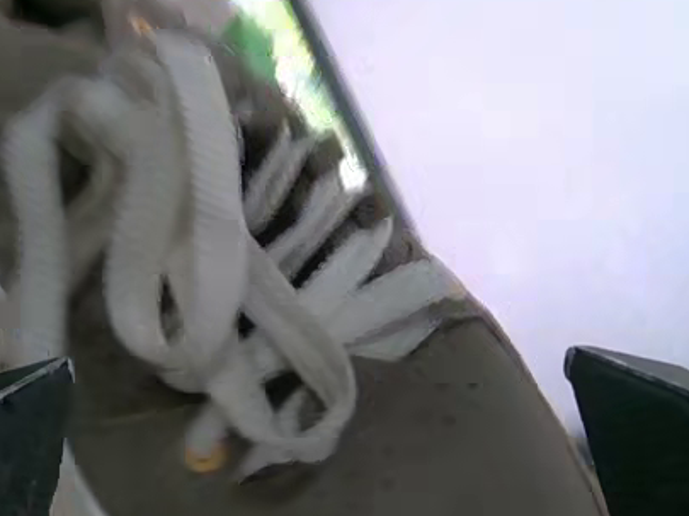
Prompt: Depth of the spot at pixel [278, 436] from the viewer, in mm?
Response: Somewhere near 128 millimeters.

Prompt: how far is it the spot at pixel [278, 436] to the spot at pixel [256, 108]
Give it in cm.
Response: I'd say 7.2 centimeters.

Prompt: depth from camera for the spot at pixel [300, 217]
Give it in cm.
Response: It's about 14.7 centimeters away.

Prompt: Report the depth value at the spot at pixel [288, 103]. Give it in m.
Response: It's about 0.160 meters away.

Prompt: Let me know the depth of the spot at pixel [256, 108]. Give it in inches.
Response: Maybe 5.9 inches.

